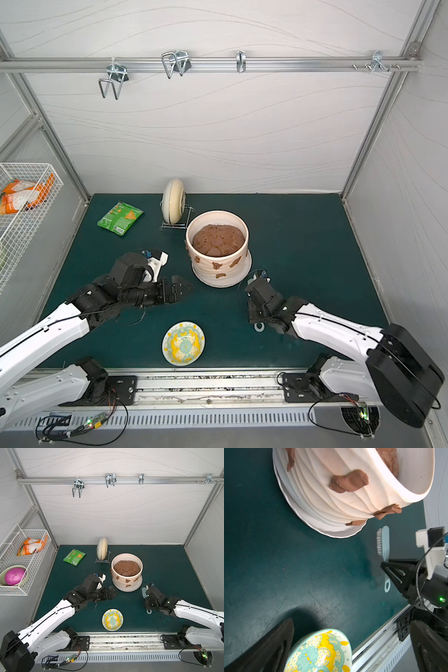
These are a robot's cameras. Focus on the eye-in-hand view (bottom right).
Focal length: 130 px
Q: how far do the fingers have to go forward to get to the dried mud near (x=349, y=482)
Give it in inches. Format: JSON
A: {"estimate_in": 2.9}
